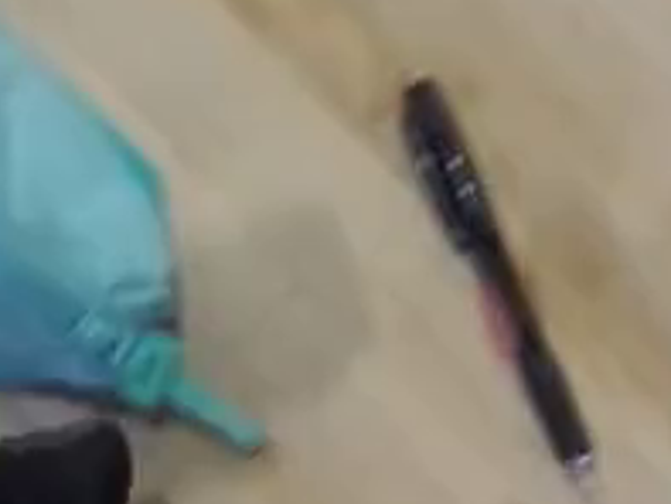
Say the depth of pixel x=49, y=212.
29.3 centimetres

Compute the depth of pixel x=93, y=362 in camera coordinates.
29.7 centimetres

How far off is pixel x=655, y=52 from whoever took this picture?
42.3 centimetres

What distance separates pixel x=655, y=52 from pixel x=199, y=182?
16.2 centimetres

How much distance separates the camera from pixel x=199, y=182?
37.6 centimetres

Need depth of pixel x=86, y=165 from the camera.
31.4 centimetres

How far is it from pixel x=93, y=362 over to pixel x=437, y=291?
12.7 centimetres

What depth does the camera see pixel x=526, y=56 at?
41.1 centimetres

